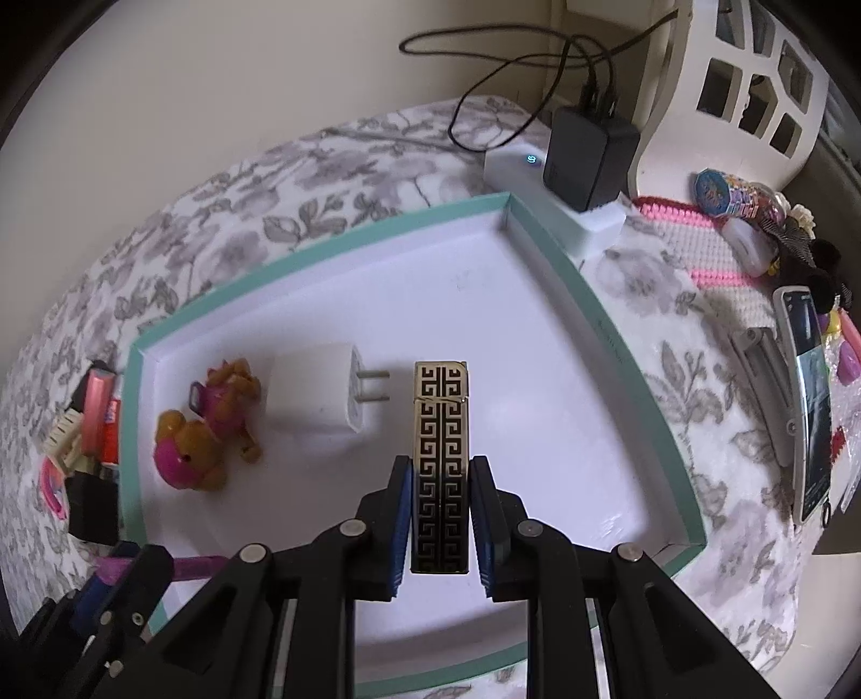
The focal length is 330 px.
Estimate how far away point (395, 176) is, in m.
0.248
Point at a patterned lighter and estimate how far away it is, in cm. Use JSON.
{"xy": [440, 399], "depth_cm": 12.4}
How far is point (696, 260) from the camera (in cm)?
21.9
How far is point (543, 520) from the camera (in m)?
0.140
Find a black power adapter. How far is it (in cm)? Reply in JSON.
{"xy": [590, 154], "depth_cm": 14.1}
